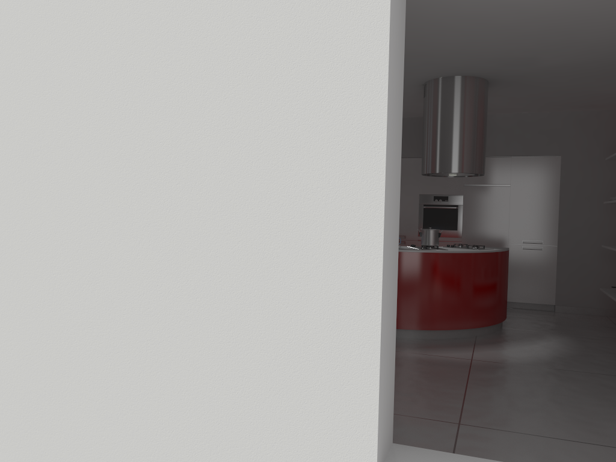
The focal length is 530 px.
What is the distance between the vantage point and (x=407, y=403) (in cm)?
346

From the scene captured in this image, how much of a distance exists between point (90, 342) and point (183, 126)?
39.9 inches

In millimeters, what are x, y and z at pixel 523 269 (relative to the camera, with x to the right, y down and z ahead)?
(2858, 508, 7089)

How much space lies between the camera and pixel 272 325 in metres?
2.00

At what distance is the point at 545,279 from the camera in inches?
275

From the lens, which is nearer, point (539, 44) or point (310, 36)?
point (310, 36)

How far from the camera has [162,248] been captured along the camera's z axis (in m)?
2.16

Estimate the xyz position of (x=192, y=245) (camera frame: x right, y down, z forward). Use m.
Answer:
(-0.46, 0.06, 2.11)

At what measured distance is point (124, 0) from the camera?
2.19 meters

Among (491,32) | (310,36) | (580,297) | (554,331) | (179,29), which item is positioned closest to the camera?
(310,36)

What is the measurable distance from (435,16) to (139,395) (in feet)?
10.0

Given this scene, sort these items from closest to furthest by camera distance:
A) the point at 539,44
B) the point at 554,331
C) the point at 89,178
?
1. the point at 89,178
2. the point at 539,44
3. the point at 554,331

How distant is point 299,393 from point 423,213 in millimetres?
5842

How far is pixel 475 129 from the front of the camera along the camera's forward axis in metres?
5.28

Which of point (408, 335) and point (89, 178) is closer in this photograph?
point (89, 178)

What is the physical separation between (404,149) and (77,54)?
581 cm

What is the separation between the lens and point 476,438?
295 cm

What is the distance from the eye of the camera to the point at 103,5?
2.23 meters

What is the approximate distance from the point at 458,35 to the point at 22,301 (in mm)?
3453

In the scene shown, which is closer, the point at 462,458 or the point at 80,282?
the point at 462,458

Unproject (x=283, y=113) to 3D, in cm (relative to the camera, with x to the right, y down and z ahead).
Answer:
(-9, -43, 197)

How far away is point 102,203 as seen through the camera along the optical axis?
7.39 feet

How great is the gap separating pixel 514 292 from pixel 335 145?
235 inches
